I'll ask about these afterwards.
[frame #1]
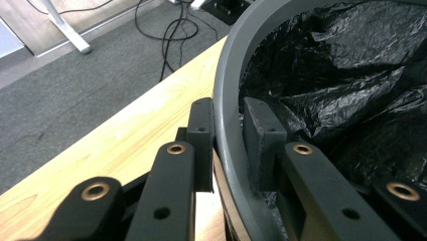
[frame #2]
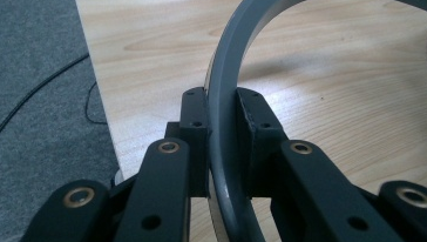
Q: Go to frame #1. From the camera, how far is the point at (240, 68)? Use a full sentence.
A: The point at (240, 68) is at a depth of 11.5 cm.
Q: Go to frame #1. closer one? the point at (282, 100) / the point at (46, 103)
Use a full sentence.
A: Of the point at (282, 100) and the point at (46, 103), the shallower in depth is the point at (282, 100).
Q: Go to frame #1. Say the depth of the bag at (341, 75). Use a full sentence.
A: The picture puts the bag at (341, 75) at a depth of 19.2 cm.
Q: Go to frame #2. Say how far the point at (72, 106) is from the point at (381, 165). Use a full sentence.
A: The straight-line distance between the point at (72, 106) and the point at (381, 165) is 82.4 cm.
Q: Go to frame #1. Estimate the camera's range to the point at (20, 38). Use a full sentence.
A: The depth of the point at (20, 38) is 145.2 cm.
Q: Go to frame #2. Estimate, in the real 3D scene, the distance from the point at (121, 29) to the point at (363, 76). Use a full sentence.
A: The direct distance between the point at (121, 29) and the point at (363, 76) works out to 23.3 cm.
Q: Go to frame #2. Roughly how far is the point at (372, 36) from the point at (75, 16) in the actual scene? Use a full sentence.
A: The Euclidean distance from the point at (372, 36) to the point at (75, 16) measures 95.8 cm.
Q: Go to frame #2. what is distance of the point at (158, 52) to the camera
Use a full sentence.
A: The camera is separated from the point at (158, 52) by 21.3 cm.
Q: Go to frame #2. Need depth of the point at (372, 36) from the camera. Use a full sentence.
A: From the lens, the point at (372, 36) is about 27.6 cm away.
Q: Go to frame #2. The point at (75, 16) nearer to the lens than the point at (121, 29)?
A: no
